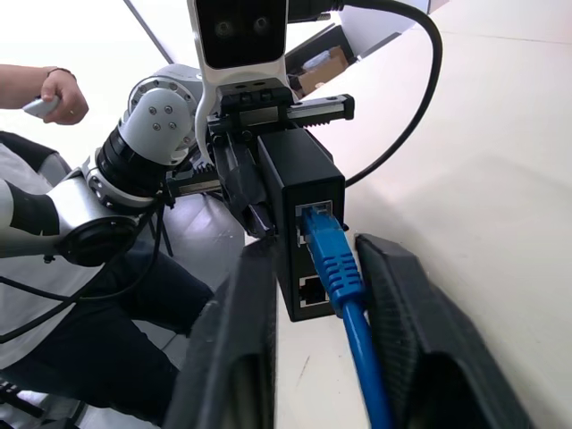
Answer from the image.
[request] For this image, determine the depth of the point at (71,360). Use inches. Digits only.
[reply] 22.5
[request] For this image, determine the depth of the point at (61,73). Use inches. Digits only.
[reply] 24.3
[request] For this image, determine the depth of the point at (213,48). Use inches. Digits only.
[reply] 6.0
